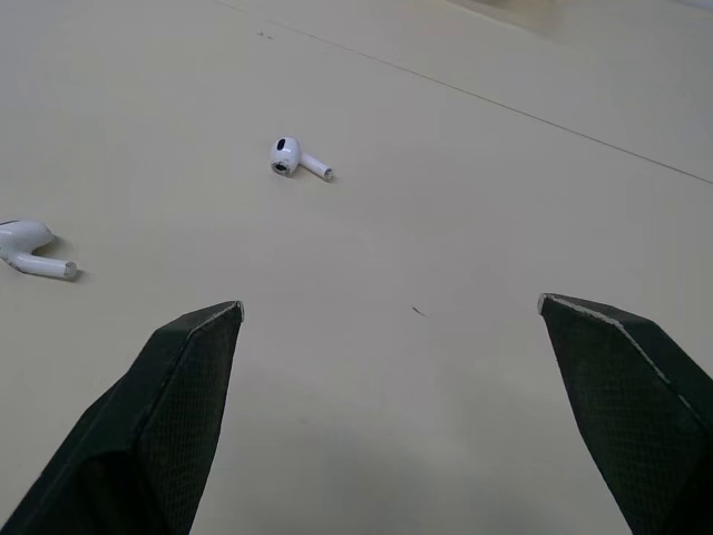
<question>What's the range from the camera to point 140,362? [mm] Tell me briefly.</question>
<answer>From the viewpoint of this photo, point 140,362 is 68 millimetres away.</answer>
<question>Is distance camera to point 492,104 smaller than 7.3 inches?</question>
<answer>nope</answer>
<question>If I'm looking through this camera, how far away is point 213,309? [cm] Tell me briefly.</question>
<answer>The depth of point 213,309 is 9.6 centimetres.</answer>
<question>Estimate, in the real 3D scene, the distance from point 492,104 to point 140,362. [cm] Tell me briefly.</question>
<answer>The straight-line distance between point 492,104 and point 140,362 is 28.9 centimetres.</answer>
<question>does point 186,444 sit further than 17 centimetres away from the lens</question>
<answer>nope</answer>
